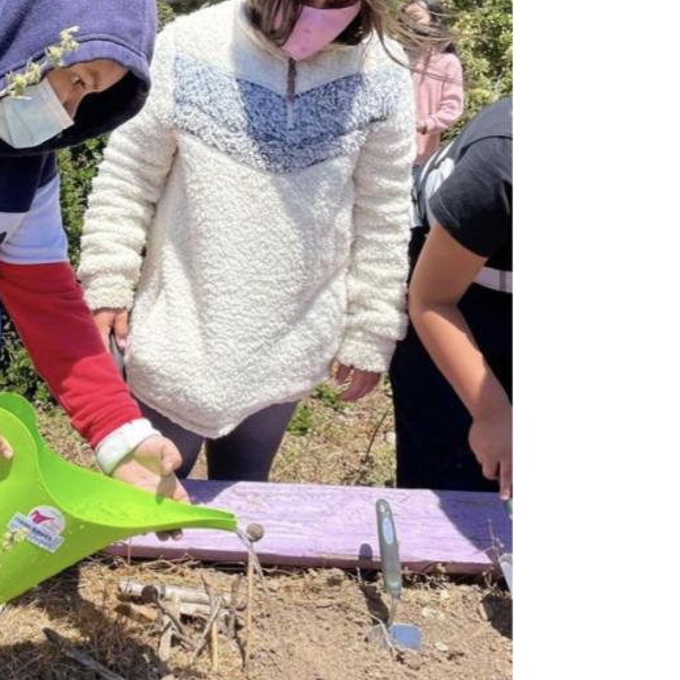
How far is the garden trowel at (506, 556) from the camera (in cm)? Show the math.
Edge pixels: (506, 499), (506, 589)
Real size ≈ 14.3 cm
Apparent size = 589 - 499 = 90 px
Focal length ≈ 1000 px
Depth = focal length * real size / apparent size = 1000 * 14.3 / 90 = 158.9 cm
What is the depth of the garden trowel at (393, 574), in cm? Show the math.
Edge pixels: (376, 501), (410, 650)
Real size ≈ 23.1 cm
Apparent size = sqrt((410 - 376)^2 + (650 - 501)^2) = 153 px
Depth = focal length * real size / apparent size = 1000 * 23.1 / 153 = 151.0 cm
